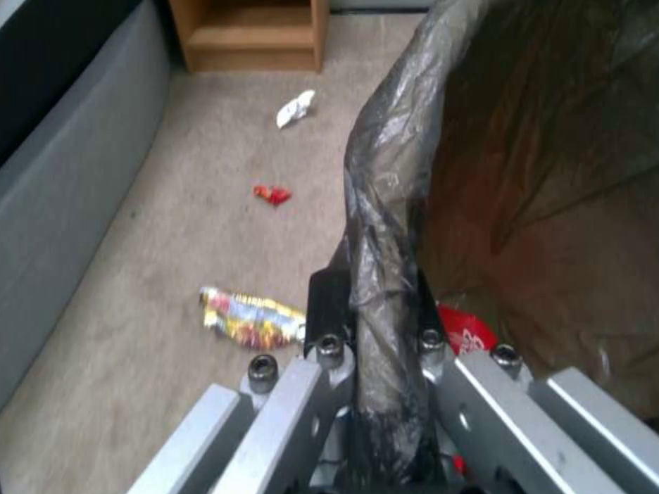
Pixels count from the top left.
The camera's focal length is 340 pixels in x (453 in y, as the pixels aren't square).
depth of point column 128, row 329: 60.2 centimeters
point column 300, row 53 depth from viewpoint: 100.6 centimeters
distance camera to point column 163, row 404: 53.2 centimeters
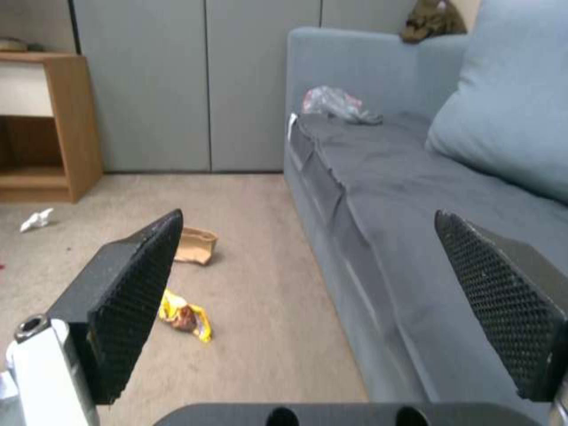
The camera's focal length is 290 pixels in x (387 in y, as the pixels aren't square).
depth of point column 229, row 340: 71.8 centimeters
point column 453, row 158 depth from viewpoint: 86.3 centimeters
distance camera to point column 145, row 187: 141.8 centimeters
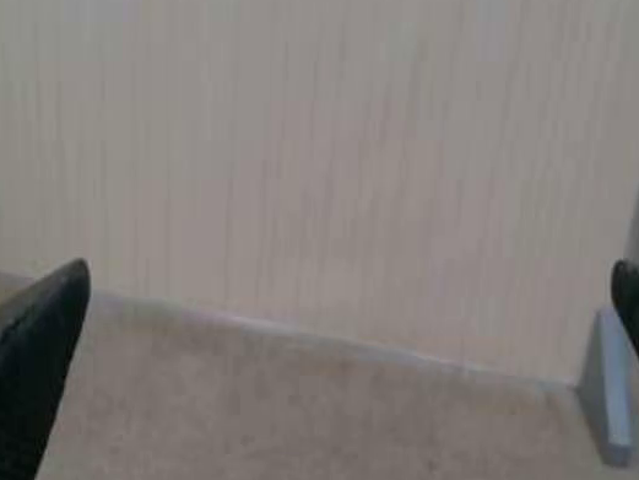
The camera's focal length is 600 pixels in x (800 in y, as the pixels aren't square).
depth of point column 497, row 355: 94.4 centimeters
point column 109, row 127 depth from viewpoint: 88.4 centimeters
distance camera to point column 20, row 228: 95.2 centimeters
